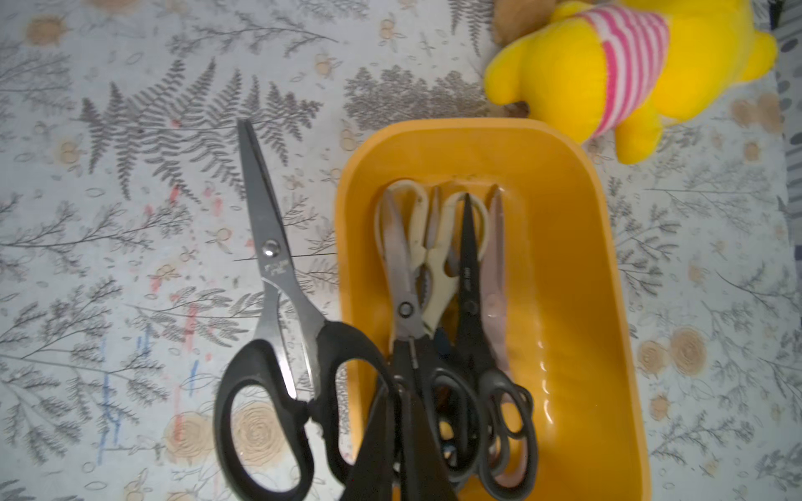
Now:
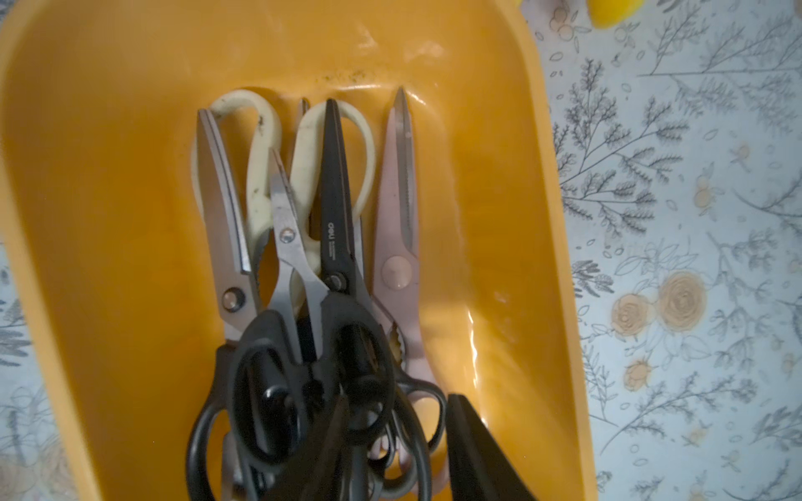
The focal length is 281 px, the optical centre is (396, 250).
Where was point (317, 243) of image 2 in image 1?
[454, 279]
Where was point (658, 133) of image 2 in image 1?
[660, 227]
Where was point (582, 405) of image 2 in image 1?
[635, 396]
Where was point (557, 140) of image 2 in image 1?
hidden
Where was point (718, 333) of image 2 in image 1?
[718, 380]
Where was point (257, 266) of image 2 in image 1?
[412, 290]
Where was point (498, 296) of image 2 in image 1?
[565, 327]
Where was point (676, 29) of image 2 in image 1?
[666, 162]
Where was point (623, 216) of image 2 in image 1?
[640, 282]
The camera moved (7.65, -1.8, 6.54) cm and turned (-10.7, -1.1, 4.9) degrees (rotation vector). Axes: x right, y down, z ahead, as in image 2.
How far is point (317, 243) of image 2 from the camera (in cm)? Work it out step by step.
Same point in image 1: (454, 279)
Lens distortion: small
With the camera's turn undone = (454, 279) rotated by (10.7, 1.1, -4.9) degrees = (460, 221)
Shift in x = 460 - 317 = 143 px
Pixels from centre = 460 - 396 = 64 px
Depth = (focal length × move right - pixels from centre × move ahead) / shift = (281 × 7.65 - 64 × 6.54) / 143 = (2149.65 - 418.56) / 143 = 1731.09 / 143 = 12.1 cm
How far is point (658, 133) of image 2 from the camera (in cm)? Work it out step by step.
Same point in image 1: (660, 227)
Lens distortion: small
With the camera's turn undone = (660, 227) rotated by (10.7, 1.1, -4.9) degrees = (676, 147)
Shift in x = 676 - 658 = 18 px
Pixels from centre = 676 - 396 = 280 px
Depth = (focal length × move right - pixels from centre × move ahead) / shift = (281 × 7.65 - 280 × 6.54) / 18 = (2149.65 - 1831.2) / 18 = 318.45 / 18 = 17.7 cm
